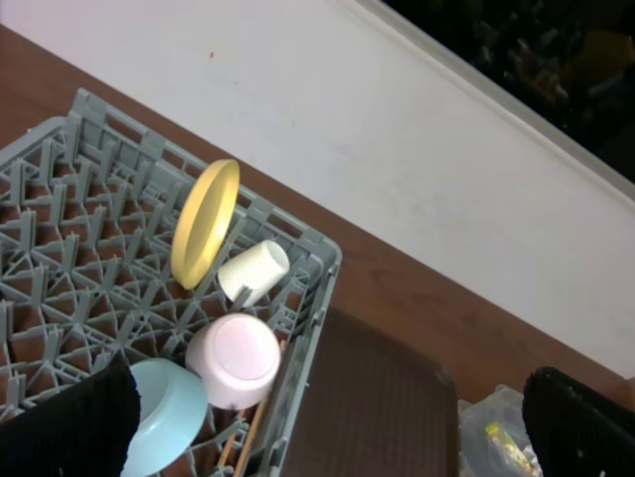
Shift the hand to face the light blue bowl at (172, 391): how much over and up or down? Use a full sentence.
The sideways and vertical offset from the gripper's axis to the light blue bowl is 155 millimetres left and 254 millimetres down.
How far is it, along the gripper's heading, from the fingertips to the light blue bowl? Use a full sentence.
The fingertips would draw level with the light blue bowl after a forward move of 247 millimetres.
